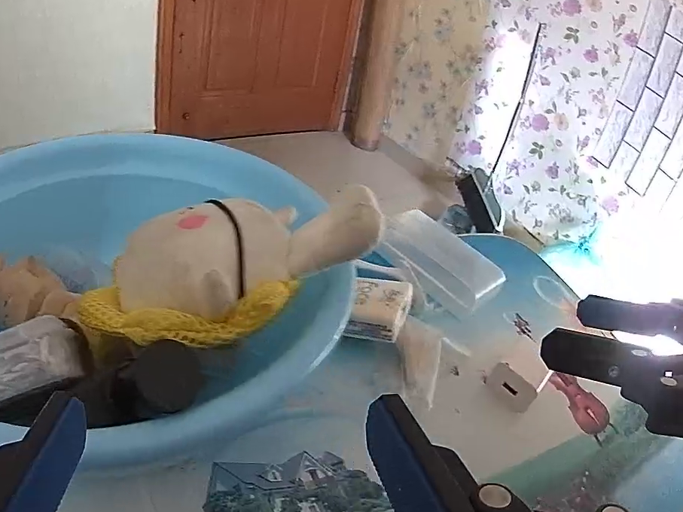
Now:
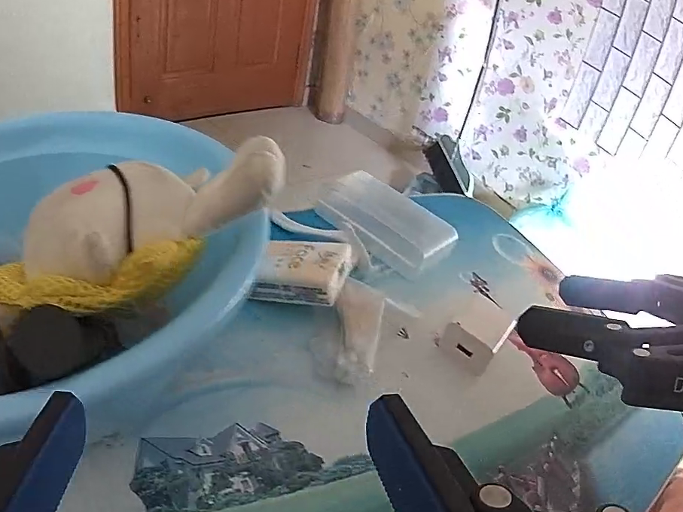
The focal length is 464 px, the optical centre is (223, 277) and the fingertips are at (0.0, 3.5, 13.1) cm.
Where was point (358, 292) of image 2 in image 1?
[416, 329]
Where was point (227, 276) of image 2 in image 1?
[323, 317]
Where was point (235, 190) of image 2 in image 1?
[340, 238]
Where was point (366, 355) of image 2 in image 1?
[426, 392]
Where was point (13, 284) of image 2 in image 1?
[112, 312]
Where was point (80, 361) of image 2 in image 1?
[197, 396]
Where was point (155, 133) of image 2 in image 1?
[230, 163]
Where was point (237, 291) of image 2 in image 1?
[335, 333]
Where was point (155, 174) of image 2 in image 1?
[260, 213]
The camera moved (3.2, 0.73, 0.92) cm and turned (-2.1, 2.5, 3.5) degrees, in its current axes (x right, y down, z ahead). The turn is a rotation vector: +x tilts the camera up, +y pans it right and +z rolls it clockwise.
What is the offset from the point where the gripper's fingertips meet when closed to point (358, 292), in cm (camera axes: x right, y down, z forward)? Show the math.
Same point in image 1: (416, 329)
Lens distortion: too large to triangulate
Depth by eye ≈ 28.0 cm
Right of the camera ≈ 8.4 cm
Down from the camera ≈ 0.9 cm
From the fingertips = (right, down, depth) − fingertips = (8.4, 0.9, 28.0) − (0.0, 3.5, 13.1) = (8.4, -2.6, 14.9) cm
Between the fingers? no
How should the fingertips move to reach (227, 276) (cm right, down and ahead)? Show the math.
Same point in image 1: (323, 317)
Lens distortion: small
With the camera's turn undone = (323, 317) rotated by (2.1, -2.5, -3.5) degrees = (304, 294)
Disparity in x = 304 − 227 = 77 px
Pixels from centre = 304 − 223 = 81 px
Depth = (focal length × move right − pixels from centre × move ahead) / disparity = (464 × 3.2 − 81 × 0.92) / 77 = (1484.8 − 74.52) / 77 = 1410.28 / 77 = 18.3 cm
Right of the camera = (x − centre x) × depth / focal length = (227 − 223) × 18.3 / 464 = 0.2 cm
Down from the camera = (y − centre y) × depth / focal length = (276 − 277) × 18.3 / 464 = 0.0 cm
From the fingertips = (right, down, depth) − fingertips = (0.2, 0.0, 18.3) − (0.0, 3.5, 13.1) = (0.2, -3.5, 5.2) cm
Between the fingers? no
